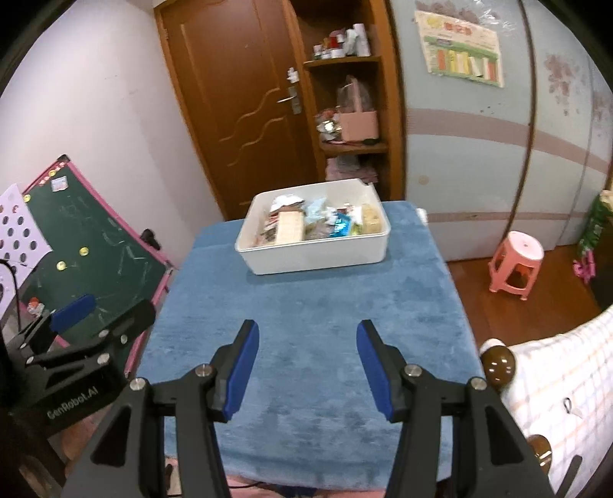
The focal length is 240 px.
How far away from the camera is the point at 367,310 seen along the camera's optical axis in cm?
40.9

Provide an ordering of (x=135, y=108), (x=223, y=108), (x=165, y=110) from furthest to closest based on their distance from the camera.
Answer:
1. (x=223, y=108)
2. (x=165, y=110)
3. (x=135, y=108)

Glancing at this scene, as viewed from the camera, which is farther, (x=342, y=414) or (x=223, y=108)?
(x=223, y=108)

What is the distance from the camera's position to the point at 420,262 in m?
0.460

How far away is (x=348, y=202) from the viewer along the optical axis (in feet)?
2.074

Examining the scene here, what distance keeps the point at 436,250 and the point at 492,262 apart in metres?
1.046

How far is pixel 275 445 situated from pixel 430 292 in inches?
14.92

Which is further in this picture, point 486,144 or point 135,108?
point 135,108

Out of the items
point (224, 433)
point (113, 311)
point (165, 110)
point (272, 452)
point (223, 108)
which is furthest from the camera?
point (223, 108)

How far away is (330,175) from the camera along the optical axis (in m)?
1.267

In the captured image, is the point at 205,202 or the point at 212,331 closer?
the point at 212,331

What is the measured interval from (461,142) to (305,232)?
84.8 cm

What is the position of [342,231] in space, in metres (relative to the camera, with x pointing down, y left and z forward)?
(-0.069, -0.075, 0.494)

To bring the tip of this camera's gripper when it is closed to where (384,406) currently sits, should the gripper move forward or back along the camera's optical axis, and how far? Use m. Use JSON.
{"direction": "back", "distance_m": 0.057}

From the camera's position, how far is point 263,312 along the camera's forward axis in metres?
0.449

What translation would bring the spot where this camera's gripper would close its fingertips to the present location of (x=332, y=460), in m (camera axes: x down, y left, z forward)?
(0.234, -0.034, 0.109)

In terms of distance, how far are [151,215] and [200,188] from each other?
22.70 inches

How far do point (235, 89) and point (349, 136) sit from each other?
2.890ft

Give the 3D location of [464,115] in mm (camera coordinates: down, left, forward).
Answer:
(-624, -662, 665)

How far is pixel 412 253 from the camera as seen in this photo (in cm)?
48.5

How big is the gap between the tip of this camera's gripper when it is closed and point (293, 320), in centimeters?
30.4

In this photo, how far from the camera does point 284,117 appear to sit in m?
1.307

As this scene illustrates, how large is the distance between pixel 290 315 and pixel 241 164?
1479mm

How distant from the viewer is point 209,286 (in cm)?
52.8

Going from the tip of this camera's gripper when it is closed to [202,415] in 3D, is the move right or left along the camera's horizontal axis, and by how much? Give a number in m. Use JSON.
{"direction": "left", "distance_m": 0.035}

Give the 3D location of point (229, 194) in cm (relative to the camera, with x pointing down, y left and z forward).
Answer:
(-56.4, 62.5, 175.4)

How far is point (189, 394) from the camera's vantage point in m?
0.067
